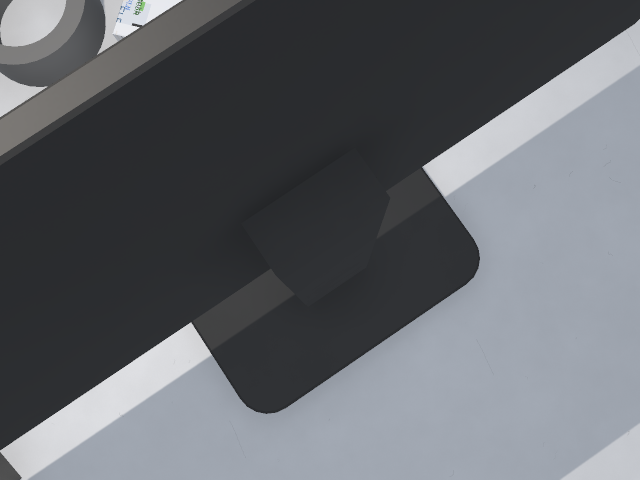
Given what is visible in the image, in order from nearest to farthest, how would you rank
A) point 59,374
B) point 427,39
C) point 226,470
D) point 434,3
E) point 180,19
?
point 180,19 < point 434,3 < point 427,39 < point 59,374 < point 226,470

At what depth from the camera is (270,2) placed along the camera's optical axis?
0.446 feet

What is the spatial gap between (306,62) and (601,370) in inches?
17.68

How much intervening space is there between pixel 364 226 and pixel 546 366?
0.30 metres

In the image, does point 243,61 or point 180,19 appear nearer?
point 180,19

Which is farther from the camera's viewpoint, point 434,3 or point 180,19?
point 434,3

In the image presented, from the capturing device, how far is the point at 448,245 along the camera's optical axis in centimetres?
54.5

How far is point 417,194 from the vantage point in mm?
551

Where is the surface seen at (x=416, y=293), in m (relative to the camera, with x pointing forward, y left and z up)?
(0.540, -0.075, -0.042)

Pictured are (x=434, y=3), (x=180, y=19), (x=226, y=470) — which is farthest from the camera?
(x=226, y=470)

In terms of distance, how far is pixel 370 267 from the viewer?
21.42 inches

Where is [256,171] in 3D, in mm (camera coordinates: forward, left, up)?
(232, 21, 23)

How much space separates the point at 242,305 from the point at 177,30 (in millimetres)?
424

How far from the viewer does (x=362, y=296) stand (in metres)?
0.54

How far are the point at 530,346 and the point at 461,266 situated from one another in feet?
0.27

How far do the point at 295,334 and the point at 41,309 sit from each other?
32.7 centimetres

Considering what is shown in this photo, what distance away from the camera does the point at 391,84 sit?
0.24m

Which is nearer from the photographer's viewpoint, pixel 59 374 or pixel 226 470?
pixel 59 374

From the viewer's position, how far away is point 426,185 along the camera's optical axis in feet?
1.81

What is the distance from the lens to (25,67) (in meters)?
0.54

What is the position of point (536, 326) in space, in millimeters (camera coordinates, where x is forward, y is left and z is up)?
(544, -169, -68)

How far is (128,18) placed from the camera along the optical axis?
1.733ft

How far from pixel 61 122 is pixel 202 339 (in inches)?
16.79
